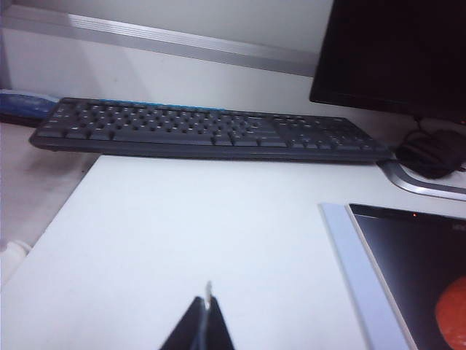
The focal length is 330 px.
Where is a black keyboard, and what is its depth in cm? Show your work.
Location: (204, 131)
Opposite edges: (42, 122), (388, 148)
Size in pixels = √((388 − 42)² + (148 − 122)²) = 347 px
Real size ≈ 42.9 cm
Distance from the camera = focal length × real size / size in pixels = 330 × 42.9 / 347 = 40.8 cm
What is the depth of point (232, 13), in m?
0.526
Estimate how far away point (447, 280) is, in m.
0.272
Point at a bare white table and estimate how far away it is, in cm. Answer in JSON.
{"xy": [183, 233], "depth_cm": 27.5}
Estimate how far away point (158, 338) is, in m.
0.192
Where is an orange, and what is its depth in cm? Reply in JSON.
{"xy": [453, 314], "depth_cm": 24.0}
